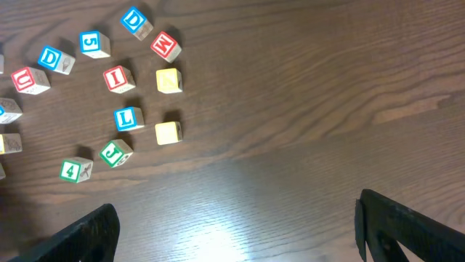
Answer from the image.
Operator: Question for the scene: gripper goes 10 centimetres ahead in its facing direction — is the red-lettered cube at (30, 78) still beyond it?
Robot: Yes
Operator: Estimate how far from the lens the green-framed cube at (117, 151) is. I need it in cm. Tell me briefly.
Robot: Somewhere near 35 centimetres.
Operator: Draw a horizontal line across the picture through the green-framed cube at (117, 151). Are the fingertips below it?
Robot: Yes.
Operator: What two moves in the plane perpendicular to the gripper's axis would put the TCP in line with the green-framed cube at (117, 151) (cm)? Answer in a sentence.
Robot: It's 17 centimetres to the left and 10 centimetres down in the gripper's frame.
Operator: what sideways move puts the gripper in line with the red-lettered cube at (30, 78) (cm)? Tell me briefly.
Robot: About 31 centimetres to the left.
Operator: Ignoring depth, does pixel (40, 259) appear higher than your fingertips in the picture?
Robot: No.
